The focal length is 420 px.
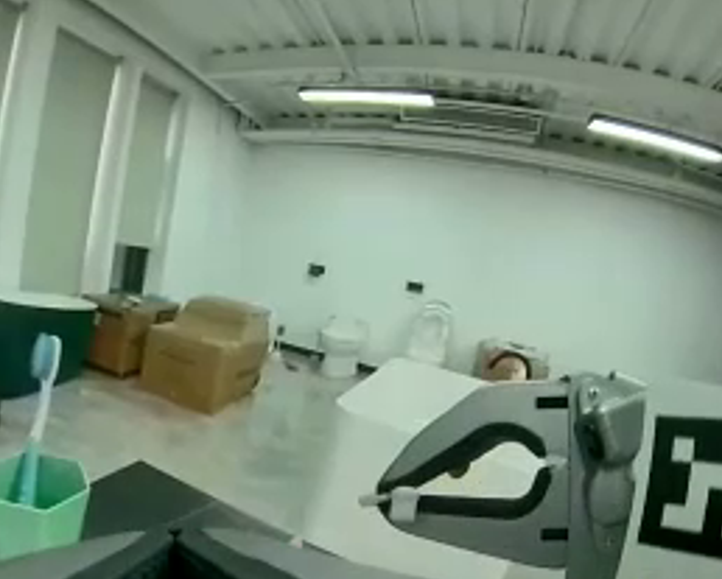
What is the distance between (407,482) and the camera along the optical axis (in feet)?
0.784

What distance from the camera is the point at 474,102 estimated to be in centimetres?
392.1

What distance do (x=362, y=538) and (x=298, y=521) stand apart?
330mm

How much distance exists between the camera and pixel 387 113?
4.688 meters

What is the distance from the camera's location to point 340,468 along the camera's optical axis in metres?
1.486

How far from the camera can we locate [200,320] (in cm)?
280.8

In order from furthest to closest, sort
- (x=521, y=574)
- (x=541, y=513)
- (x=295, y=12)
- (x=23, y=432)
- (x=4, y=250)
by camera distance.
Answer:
(x=295, y=12) → (x=4, y=250) → (x=521, y=574) → (x=23, y=432) → (x=541, y=513)

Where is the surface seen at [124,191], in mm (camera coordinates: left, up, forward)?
(2019, 931, 3322)

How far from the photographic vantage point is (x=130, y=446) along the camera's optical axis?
68.37 inches

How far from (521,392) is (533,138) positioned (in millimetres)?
4497

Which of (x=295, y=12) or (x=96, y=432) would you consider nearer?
(x=96, y=432)

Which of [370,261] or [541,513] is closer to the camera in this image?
[541,513]

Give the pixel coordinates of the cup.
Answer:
(34,504)

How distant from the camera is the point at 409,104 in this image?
172.00 inches

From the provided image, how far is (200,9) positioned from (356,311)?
3391 millimetres

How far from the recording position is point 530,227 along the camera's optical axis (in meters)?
4.760

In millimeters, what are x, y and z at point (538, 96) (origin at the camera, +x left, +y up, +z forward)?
(-1677, 1690, 3909)

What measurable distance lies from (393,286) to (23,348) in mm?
3821
